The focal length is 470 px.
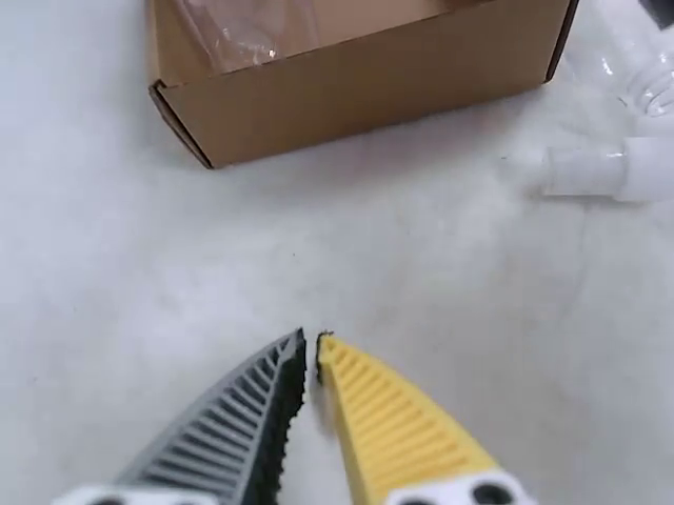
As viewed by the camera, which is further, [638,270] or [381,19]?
[381,19]

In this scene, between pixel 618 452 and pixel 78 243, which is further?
pixel 78 243

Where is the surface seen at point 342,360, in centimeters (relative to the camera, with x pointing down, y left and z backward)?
(2.7, -0.1, -12.2)

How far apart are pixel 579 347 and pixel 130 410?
163mm

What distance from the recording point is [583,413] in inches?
6.06

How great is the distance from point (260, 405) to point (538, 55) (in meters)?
0.169

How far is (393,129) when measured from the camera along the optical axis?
0.212 meters

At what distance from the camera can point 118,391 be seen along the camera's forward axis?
7.16 inches

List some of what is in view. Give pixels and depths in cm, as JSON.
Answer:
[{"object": "box", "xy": [359, 74], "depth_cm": 18.0}]

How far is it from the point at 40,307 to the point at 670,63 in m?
0.288

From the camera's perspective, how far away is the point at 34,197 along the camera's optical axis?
0.228m

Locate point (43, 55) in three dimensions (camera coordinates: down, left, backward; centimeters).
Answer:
(-11.3, 16.7, -26.9)

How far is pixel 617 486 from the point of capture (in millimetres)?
144

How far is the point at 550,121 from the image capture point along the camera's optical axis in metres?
0.201

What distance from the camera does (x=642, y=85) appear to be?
0.200 metres

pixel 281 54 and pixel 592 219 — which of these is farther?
pixel 281 54

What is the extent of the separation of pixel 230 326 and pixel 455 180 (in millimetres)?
109

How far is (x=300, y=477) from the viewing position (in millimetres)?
160
